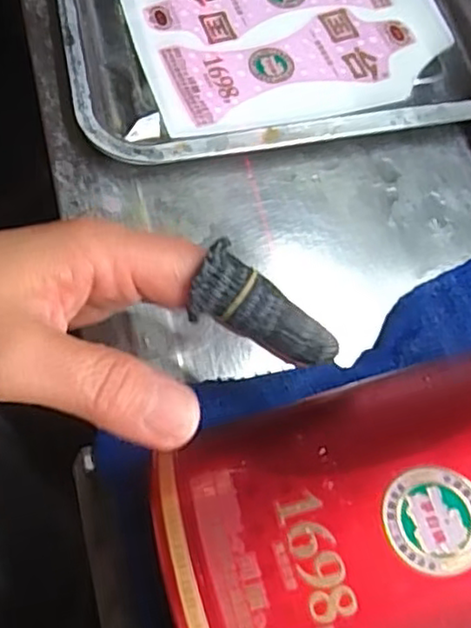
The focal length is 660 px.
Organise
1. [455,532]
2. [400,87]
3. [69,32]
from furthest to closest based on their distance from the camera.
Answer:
[400,87]
[69,32]
[455,532]

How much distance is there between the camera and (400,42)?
1.285ft

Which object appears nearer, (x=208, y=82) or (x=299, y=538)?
(x=299, y=538)

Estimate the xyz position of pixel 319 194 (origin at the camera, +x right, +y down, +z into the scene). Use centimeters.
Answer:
(4.5, -6.6, 35.9)

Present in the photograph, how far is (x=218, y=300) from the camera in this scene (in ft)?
0.703

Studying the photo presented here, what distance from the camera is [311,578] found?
189 millimetres

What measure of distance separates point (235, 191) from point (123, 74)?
0.320 ft

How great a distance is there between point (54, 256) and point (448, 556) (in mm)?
136

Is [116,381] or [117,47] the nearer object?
[116,381]

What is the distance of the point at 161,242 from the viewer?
0.213m

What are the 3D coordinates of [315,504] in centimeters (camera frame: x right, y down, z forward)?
(2.1, 5.0, 19.3)

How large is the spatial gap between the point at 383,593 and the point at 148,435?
0.073 meters

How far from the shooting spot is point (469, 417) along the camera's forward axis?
0.202 meters

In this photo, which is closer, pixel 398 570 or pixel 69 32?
pixel 398 570

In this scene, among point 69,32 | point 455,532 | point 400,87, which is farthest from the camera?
point 400,87

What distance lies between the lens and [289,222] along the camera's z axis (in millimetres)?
352

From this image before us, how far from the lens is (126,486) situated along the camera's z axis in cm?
26.9

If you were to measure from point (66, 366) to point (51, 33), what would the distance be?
25.1cm

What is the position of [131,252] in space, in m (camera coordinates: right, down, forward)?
(-0.034, -0.020, 0.210)

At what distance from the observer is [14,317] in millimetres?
189

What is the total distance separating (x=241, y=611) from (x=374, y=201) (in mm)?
235

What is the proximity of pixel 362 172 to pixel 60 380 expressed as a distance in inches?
9.34

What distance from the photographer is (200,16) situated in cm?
38.2
